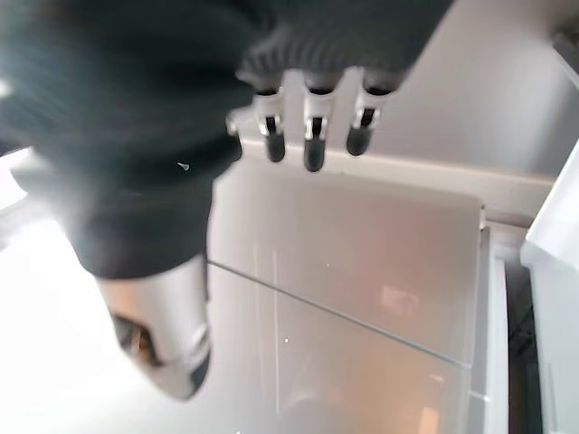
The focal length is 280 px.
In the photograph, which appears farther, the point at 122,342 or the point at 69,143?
the point at 122,342

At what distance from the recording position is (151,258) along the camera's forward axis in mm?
66

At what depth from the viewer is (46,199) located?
56 millimetres

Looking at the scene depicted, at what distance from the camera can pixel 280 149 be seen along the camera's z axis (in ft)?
0.600

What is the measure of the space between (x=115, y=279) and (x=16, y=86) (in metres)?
0.041

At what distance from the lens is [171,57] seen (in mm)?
47

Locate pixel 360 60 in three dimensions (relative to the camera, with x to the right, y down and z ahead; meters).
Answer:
(0.021, -0.042, 0.071)

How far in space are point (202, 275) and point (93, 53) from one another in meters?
0.052

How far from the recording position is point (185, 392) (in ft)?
0.271

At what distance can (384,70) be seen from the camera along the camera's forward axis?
7.8 cm

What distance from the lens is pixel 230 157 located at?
0.217ft

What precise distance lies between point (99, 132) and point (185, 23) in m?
0.023

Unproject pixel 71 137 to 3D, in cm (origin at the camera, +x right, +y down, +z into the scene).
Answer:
(-3.6, -1.6, 5.0)

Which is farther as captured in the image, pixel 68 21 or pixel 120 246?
pixel 120 246

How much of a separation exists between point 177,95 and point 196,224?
0.029 meters

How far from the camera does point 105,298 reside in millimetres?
70

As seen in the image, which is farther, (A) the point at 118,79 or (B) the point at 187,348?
(B) the point at 187,348

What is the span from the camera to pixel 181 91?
0.167ft

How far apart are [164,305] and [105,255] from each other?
0.71 inches

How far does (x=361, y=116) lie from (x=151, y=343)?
14.5cm

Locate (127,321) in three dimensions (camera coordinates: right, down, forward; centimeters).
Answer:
(-3.7, 2.3, 7.1)
